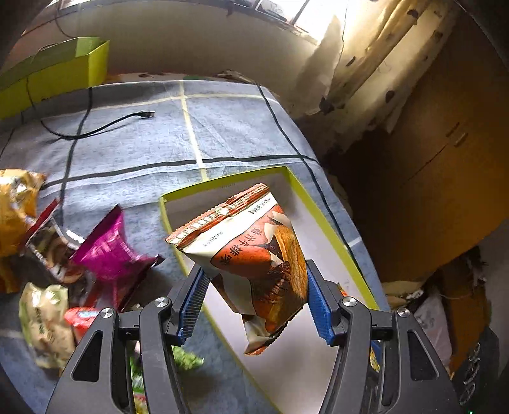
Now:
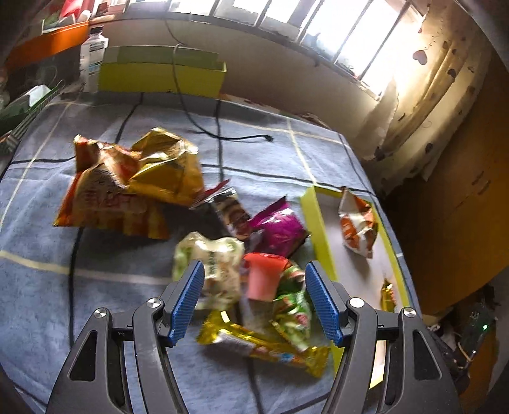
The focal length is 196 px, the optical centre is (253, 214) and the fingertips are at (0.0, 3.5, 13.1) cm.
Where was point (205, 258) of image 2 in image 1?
[34, 316]
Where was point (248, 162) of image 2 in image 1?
[102, 159]
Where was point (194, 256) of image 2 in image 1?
[28, 313]
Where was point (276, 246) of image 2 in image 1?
[105, 288]
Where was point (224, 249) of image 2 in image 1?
[48, 302]
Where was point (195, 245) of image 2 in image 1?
[28, 299]
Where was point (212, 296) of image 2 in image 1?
[51, 355]
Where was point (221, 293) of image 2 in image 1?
[55, 354]
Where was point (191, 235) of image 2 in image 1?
[27, 287]
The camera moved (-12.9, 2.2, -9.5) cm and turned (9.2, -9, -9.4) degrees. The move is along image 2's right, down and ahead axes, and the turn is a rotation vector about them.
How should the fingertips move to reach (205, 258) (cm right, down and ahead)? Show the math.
Same point in image 1: (34, 316)
Lens distortion: too large to triangulate
Depth ≈ 16.8 cm
Right of the camera ≈ -4.3 cm
Down from the camera ≈ 4.0 cm
Offset = (right, down, depth) - fingertips = (-4.3, 4.0, 16.8) - (0.0, 3.5, 13.1) = (-4.3, 0.5, 3.7) cm
Between the fingers? no
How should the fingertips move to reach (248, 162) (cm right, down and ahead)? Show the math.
Same point in image 1: (102, 159)
Lens distortion: too large to triangulate
Depth ≈ 30.1 cm
Right of the camera = (x - centre x) × depth / focal length = (248 - 253) × 30.1 / 196 = -0.8 cm
Down from the camera = (y - centre y) × depth / focal length = (162 - 214) × 30.1 / 196 = -8.0 cm
Offset = (right, down, depth) - fingertips = (-0.8, -8.0, 30.1) - (0.0, 3.5, 13.1) = (-0.8, -11.5, 17.0) cm
Between the fingers? no
